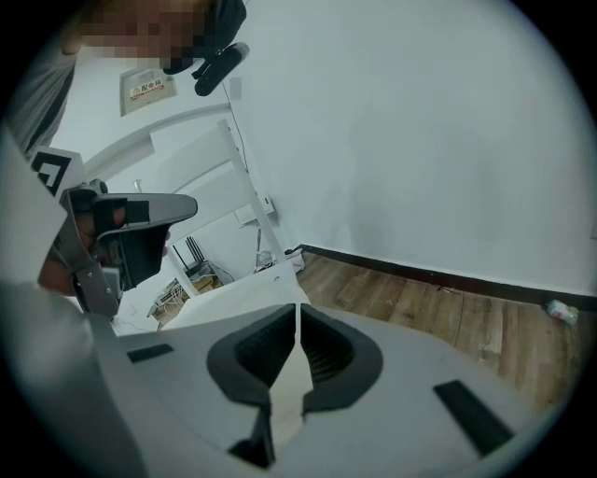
Distance of the point at (x=271, y=120) from the lens (centimeters)?
72.6 centimetres.

depth from camera for the point at (x=203, y=142)
Answer in centimeters.
27.6 centimetres.

Along the viewing direction, how far away is the point at (x=189, y=204) (centimeters)?
12.3 centimetres.

